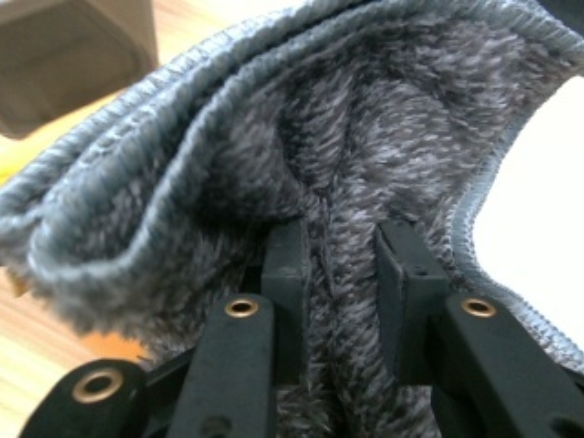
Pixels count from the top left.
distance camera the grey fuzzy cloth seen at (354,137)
11 cm
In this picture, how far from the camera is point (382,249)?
9 cm
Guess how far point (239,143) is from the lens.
8 cm
